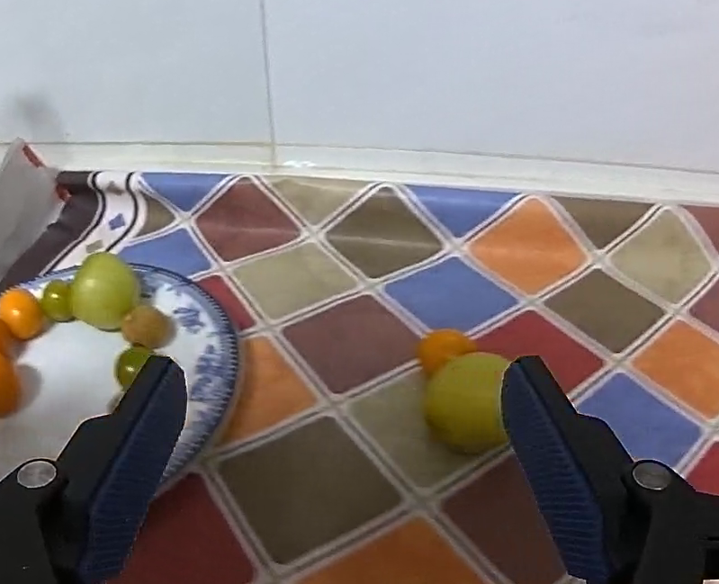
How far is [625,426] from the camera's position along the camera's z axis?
0.277 metres

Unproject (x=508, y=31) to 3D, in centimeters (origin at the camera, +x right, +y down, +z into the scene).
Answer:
(10.6, -17.8, 34.5)

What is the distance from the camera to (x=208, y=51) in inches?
15.02

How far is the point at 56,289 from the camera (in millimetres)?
334

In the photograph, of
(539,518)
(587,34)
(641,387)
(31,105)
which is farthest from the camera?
(31,105)

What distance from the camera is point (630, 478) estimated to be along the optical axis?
0.077 m

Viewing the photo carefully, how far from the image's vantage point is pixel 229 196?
421 mm

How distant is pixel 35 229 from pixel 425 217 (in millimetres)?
327

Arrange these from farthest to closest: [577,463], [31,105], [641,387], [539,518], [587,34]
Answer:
[31,105], [587,34], [641,387], [539,518], [577,463]

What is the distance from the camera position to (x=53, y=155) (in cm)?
45.1

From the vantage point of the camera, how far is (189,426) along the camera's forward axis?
272 mm

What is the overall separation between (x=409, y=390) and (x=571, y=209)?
189 mm

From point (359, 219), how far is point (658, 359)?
0.773 ft

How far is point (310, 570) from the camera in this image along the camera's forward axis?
22.3cm

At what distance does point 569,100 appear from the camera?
369 mm

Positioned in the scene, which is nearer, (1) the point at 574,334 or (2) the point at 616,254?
(1) the point at 574,334

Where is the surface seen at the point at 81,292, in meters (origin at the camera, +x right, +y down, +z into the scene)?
(-0.172, 0.005, 0.314)

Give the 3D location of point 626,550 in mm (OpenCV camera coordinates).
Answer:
(38, 39, 68)

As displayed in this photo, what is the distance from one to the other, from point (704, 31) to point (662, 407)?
0.877 feet

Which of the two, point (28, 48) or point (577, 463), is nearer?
point (577, 463)

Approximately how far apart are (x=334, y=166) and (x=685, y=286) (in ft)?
0.951

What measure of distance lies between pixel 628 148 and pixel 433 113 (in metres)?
0.157
